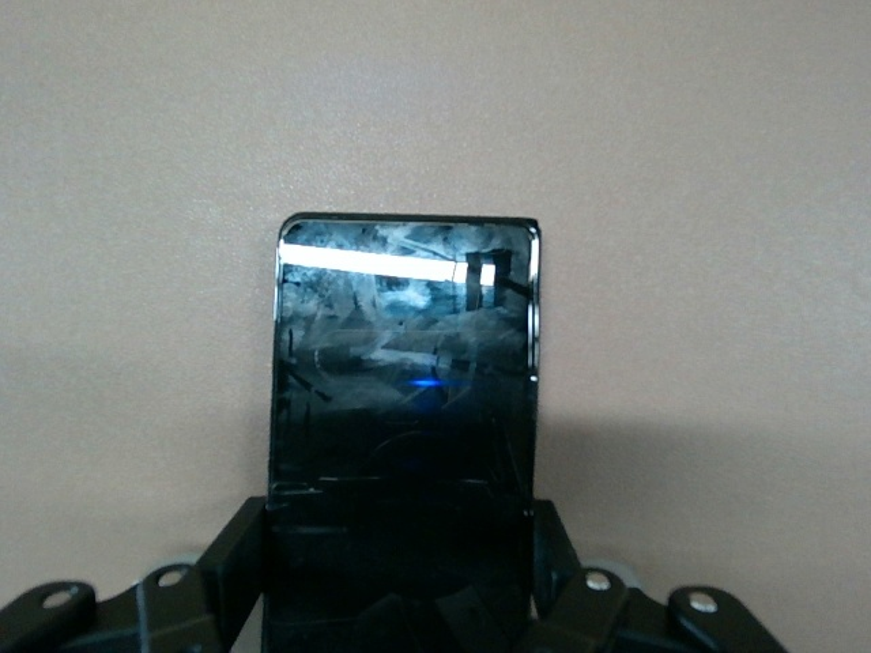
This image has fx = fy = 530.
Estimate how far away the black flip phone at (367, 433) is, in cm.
14.0
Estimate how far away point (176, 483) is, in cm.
15.2
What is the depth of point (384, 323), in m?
0.138
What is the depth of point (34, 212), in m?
0.154
